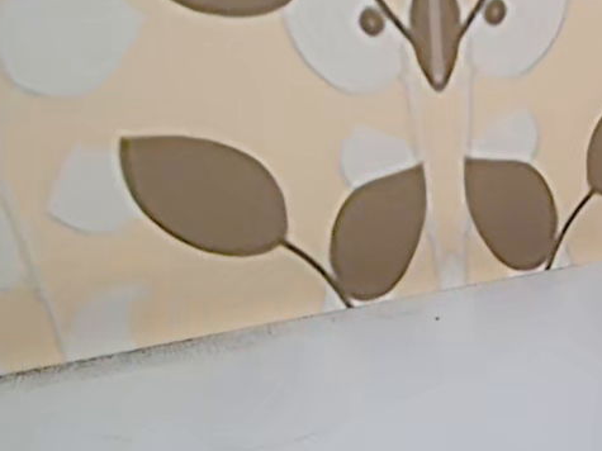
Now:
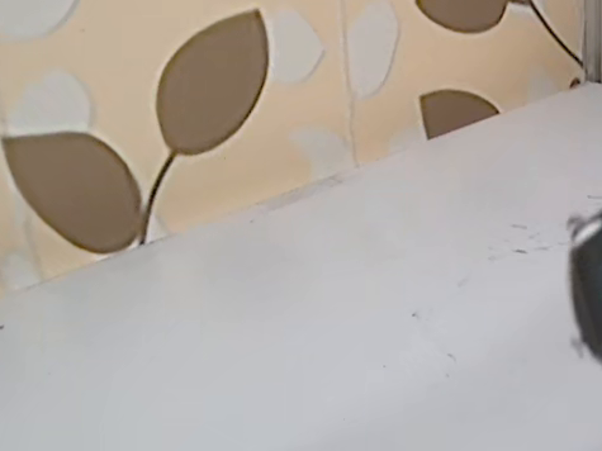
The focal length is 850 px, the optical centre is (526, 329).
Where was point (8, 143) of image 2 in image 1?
[468, 163]
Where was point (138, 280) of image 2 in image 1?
[543, 299]
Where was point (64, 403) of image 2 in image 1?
[484, 398]
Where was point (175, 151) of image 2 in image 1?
[594, 190]
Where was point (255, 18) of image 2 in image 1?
out of view
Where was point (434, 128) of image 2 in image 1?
out of view
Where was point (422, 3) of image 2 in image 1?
out of view
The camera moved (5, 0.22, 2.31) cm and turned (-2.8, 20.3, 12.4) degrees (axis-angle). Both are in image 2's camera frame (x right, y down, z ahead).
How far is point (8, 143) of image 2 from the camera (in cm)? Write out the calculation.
Match in image 1: (468, 163)
Lens distortion: small, but non-square pixels can throw off triangulation
Estimated depth ≈ 54.9 cm
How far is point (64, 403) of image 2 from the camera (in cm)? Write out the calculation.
Match in image 1: (484, 398)
Lens distortion: small
Without the rotation = (484, 398) rotated by (2.8, -20.3, -12.4) degrees = (179, 403)
Disparity in x = 179 − 64 = 115 px
Pixels from centre = 179 − 526 = -347 px
Depth = (focal length × move right − pixels from centre × move ahead) / disparity = (850 × 5 − (-347) × 2.31) / 115 = (4250 − (-801.57)) / 115 = 5051.57 / 115 = 43.9 cm
